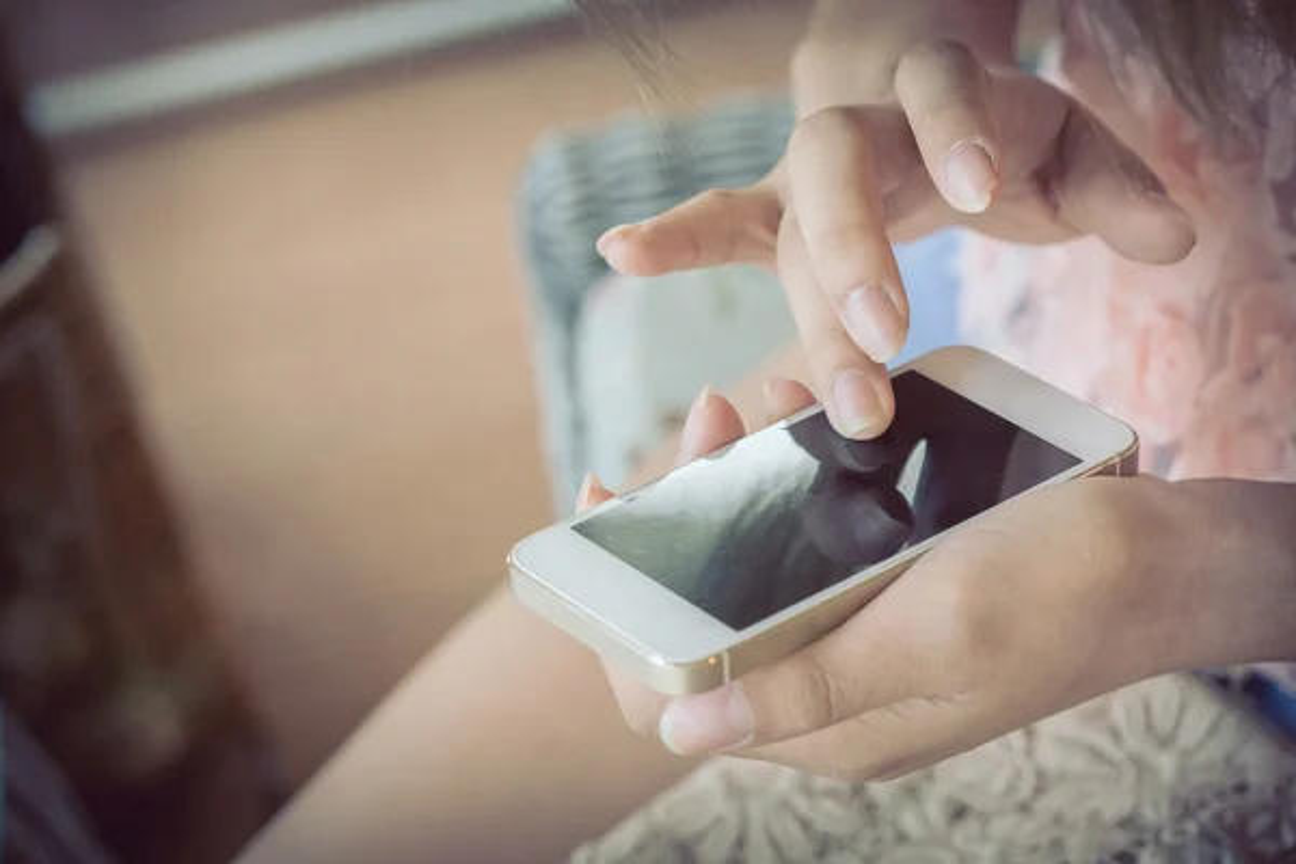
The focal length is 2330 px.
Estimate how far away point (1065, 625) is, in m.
0.473
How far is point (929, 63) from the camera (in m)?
0.494
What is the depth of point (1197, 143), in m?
0.519
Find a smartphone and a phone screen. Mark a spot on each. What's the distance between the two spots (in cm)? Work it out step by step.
Smartphone: at (804, 521), depth ≈ 47.9 cm
Phone screen: at (821, 502), depth ≈ 48.4 cm
Difference across the image ≈ 0.5 cm
Depth difference = 48.4 − 47.9 = 0.5 cm
Straight-line distance = √(difference across the image² + depth difference²) = √(0.5² + 0.5²) = 0.7 cm
